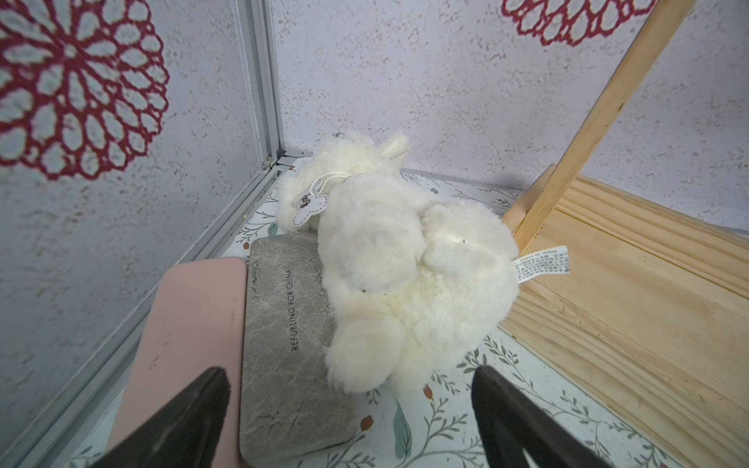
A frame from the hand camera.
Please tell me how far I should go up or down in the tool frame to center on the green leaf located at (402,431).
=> The up/down move of the end effector in its own frame that lines it up with the green leaf located at (402,431) is 10.1 cm down.
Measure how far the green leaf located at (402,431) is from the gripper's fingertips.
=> The distance from the fingertips to the green leaf located at (402,431) is 11.2 cm.
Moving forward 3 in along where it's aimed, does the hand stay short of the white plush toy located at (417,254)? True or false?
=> false
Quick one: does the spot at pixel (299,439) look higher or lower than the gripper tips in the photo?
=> In the photo, the spot at pixel (299,439) appears lower than the gripper tips.
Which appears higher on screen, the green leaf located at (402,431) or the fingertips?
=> The fingertips are higher in the picture.
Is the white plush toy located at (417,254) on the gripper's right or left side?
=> To grasp the white plush toy located at (417,254), the jaws have to slide right.
